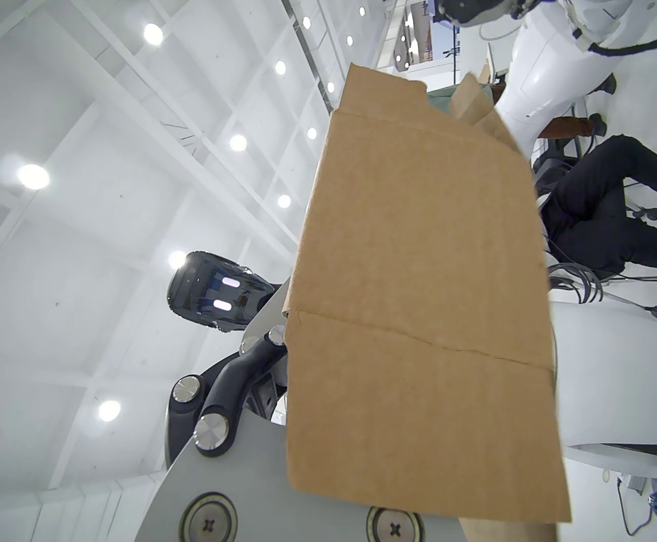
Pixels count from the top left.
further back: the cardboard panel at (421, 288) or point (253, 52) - point (253, 52)
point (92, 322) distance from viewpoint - 12.4 ft
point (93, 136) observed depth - 11.0 ft
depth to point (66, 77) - 9.8 ft
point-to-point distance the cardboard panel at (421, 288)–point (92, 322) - 16.9 ft
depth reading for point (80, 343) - 12.1 ft
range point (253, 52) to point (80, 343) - 19.7 ft
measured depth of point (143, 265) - 13.5 ft
